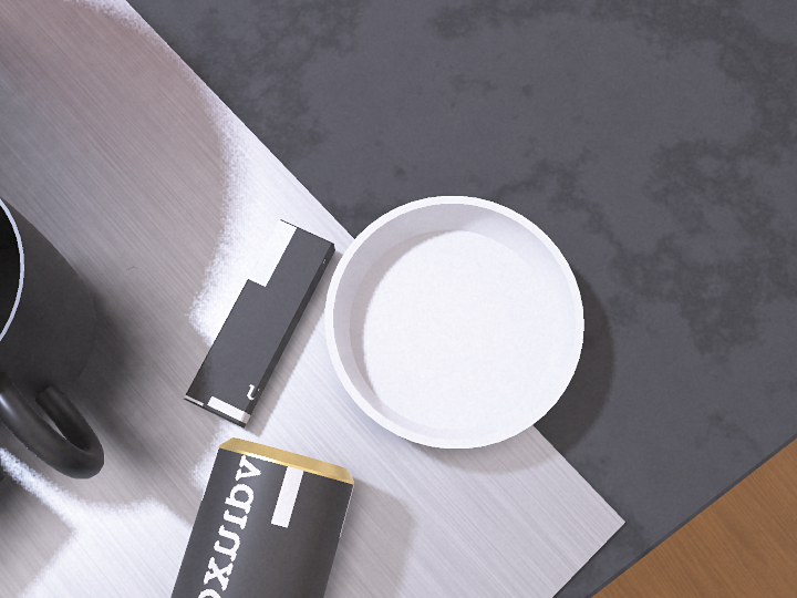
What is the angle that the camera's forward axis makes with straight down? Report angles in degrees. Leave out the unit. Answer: 14
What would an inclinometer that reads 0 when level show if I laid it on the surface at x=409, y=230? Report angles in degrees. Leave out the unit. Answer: 63
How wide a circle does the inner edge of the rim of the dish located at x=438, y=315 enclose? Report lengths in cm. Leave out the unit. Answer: 10
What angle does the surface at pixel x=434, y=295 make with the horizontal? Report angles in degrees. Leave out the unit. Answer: 0
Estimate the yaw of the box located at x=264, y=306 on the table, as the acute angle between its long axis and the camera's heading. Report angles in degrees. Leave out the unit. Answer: 24
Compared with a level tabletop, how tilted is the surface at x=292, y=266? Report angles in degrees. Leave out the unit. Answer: 0
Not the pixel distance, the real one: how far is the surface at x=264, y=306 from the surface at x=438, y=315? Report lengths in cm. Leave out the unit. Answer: 7
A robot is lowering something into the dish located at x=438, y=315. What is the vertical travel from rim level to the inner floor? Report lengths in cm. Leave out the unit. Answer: 2
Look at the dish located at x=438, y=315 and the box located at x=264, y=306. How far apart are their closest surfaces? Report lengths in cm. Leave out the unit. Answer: 1
